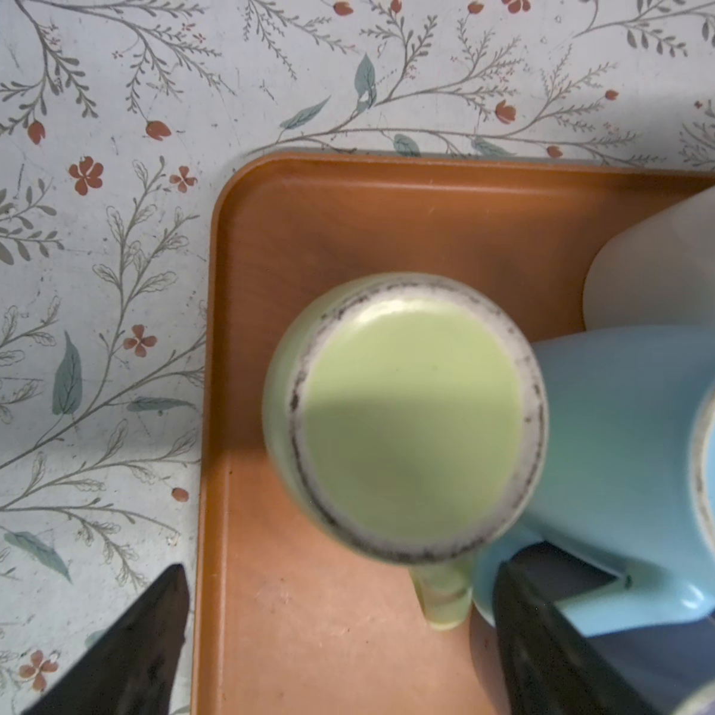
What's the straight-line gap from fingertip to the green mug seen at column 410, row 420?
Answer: Approximately 0.042 meters
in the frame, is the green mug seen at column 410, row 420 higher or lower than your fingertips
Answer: Higher
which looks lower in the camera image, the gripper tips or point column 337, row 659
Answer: Point column 337, row 659
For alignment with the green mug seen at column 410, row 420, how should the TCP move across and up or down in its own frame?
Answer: 0.017 meters right, 0.037 meters up
